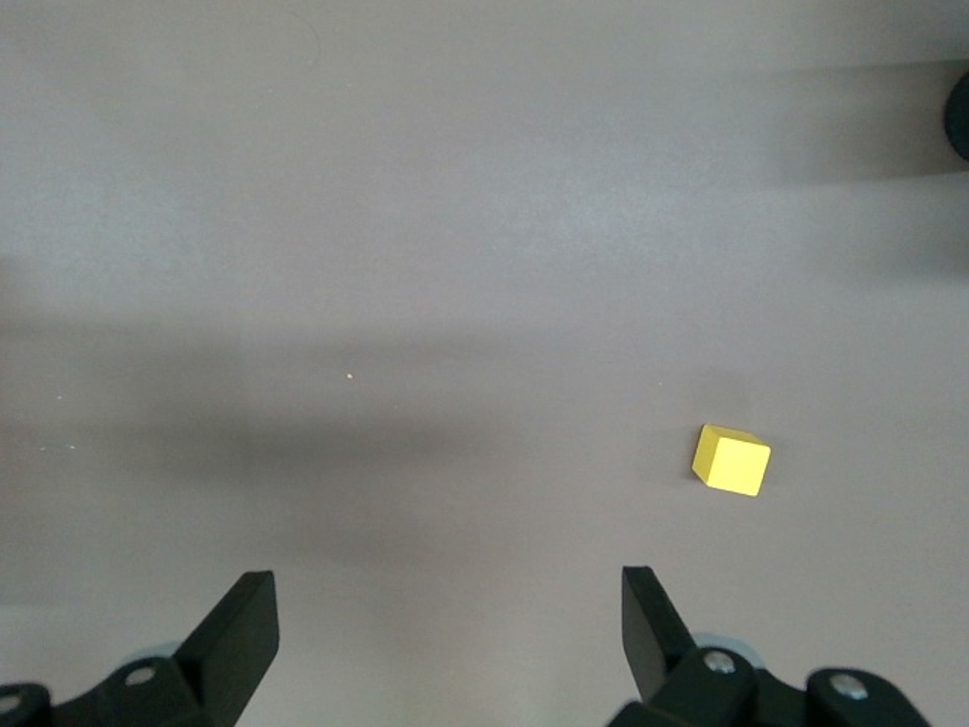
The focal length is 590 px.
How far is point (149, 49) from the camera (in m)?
0.550
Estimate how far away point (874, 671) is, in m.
0.622
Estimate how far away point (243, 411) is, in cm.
60.7
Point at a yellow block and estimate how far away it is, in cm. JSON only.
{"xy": [732, 458], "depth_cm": 54.7}
